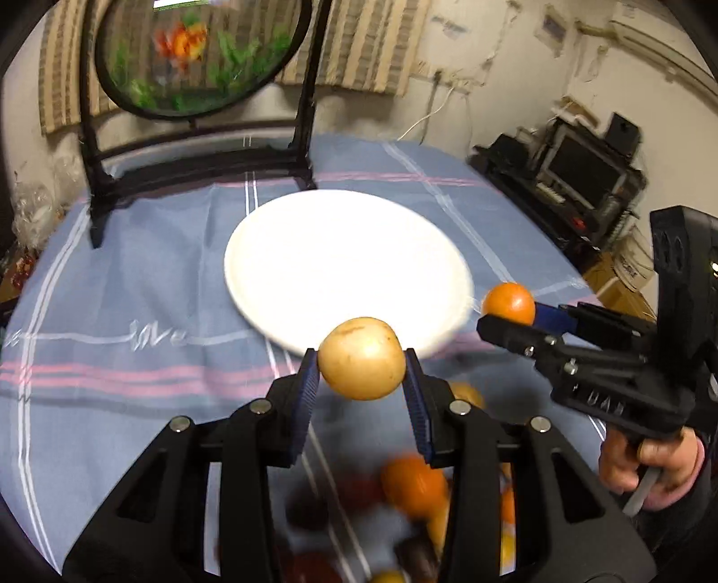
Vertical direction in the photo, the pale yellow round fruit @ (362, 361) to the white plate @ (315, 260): up.
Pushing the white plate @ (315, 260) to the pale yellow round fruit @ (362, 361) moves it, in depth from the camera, closer
